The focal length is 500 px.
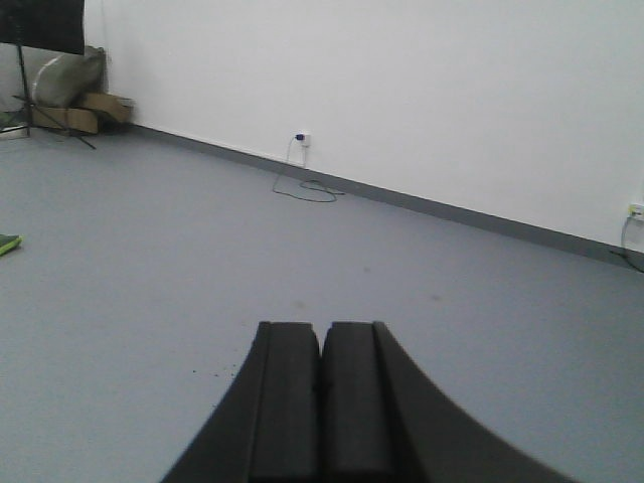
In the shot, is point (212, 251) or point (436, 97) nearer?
point (212, 251)

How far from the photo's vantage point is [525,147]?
2772 mm

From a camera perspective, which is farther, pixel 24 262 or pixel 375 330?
pixel 24 262

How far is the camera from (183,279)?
213.2 centimetres

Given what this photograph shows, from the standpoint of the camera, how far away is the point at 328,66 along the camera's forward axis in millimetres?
3349

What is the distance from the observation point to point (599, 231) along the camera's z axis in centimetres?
268.3

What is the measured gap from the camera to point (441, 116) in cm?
299.3

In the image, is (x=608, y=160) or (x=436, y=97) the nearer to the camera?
(x=608, y=160)

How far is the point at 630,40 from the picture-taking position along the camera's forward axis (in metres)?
2.390

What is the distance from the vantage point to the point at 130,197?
3.079m

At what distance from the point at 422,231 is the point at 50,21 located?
341.9cm

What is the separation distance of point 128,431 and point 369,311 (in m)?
0.990

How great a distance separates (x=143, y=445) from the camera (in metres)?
1.270

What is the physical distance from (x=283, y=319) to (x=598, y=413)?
1036mm

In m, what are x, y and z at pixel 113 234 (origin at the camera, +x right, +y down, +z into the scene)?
(-1.054, 0.052, 2.533)

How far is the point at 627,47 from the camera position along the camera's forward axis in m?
2.404

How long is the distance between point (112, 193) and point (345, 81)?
165.0 cm

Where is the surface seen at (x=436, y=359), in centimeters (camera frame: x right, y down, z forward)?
(38.9, 46.2, 171.5)

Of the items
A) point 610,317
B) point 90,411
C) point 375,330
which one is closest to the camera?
point 375,330

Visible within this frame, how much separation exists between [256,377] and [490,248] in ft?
9.104

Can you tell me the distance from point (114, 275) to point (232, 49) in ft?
7.505

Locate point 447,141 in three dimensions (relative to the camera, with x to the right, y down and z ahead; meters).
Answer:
(0.751, -0.502, 3.014)

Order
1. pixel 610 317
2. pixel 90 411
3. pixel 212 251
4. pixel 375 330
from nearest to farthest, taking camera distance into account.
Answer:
pixel 375 330
pixel 90 411
pixel 610 317
pixel 212 251
